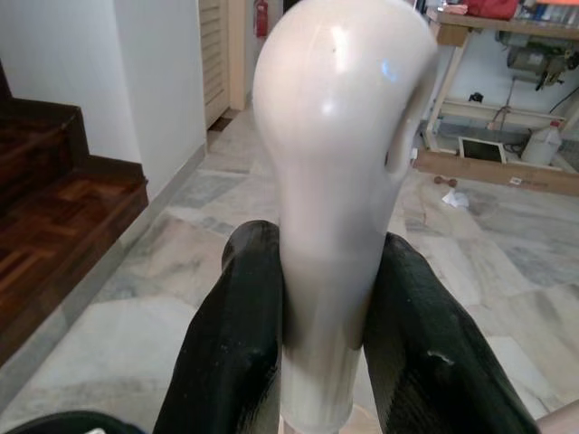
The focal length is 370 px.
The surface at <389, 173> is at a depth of 6.3 cm.
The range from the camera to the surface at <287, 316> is 7.9 cm.
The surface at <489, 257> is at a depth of 126.4 cm.
